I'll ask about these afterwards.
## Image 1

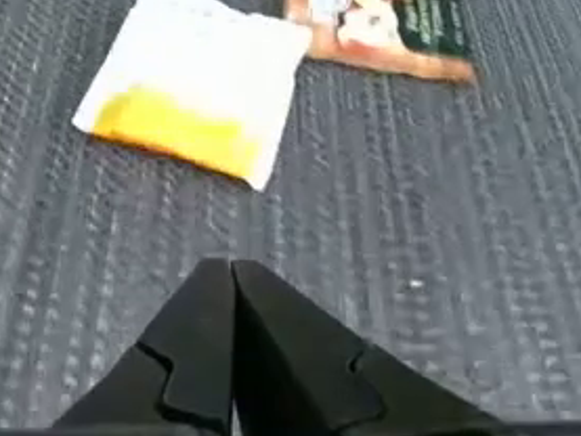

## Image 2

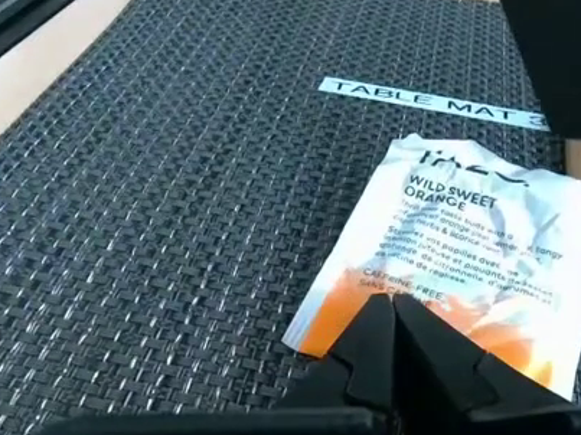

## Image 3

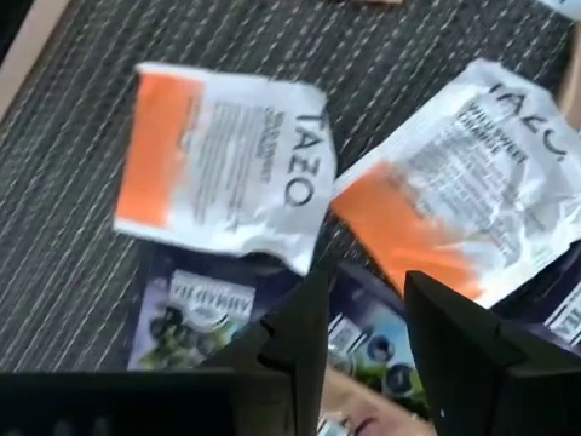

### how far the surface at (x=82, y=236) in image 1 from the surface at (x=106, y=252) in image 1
about 0.4 inches

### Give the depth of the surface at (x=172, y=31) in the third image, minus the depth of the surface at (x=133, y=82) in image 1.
-2.6 inches

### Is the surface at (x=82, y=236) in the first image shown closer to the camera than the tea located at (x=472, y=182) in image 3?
no

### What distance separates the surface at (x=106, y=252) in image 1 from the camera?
about 7.9 inches

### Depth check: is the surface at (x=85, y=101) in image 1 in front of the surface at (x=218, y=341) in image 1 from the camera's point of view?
no

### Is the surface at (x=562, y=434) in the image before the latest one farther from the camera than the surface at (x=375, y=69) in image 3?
no

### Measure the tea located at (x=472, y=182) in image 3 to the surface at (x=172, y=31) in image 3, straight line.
about 5.2 inches

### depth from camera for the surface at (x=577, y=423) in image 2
about 1.3 inches

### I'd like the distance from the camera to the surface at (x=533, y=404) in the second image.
about 2.1 inches

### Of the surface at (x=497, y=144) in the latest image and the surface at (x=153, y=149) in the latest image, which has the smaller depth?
the surface at (x=497, y=144) in the latest image

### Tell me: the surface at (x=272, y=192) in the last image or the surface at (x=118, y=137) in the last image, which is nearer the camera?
the surface at (x=272, y=192) in the last image

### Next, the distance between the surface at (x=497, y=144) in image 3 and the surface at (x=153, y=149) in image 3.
about 5.1 inches

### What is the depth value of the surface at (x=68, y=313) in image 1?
about 7.4 inches

